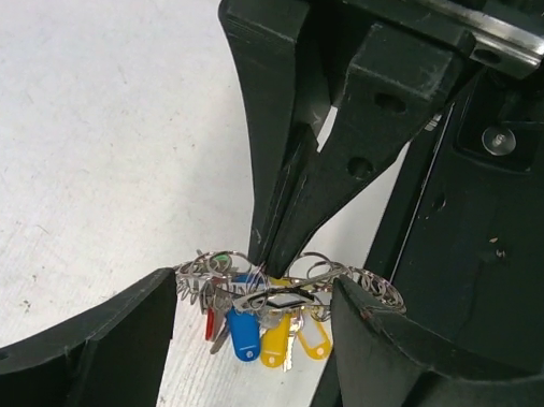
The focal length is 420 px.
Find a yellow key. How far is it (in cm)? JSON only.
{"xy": [314, 339], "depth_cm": 35.9}
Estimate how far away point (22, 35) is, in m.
0.457
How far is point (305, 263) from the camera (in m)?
0.375
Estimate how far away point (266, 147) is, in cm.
13.9
